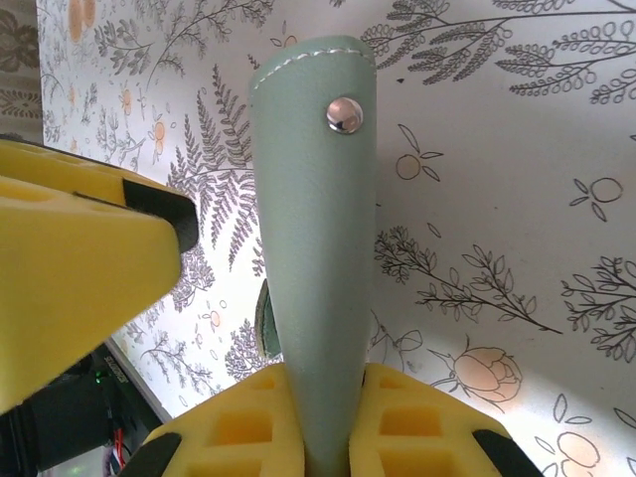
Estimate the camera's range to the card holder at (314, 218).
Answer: 2.4 inches
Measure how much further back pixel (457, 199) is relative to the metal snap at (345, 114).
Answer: 2.1 inches
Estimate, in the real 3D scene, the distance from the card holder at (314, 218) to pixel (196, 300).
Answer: 7.4 inches
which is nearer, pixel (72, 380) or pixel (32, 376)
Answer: pixel (32, 376)
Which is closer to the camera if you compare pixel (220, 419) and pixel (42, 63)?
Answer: pixel (220, 419)
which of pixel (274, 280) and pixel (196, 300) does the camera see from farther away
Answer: pixel (196, 300)
